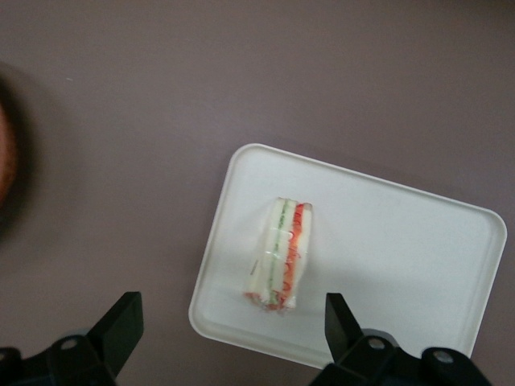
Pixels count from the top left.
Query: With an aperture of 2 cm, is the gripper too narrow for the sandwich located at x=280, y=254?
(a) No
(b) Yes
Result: b
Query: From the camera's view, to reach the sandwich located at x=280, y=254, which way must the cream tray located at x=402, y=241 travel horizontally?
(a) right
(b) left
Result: b
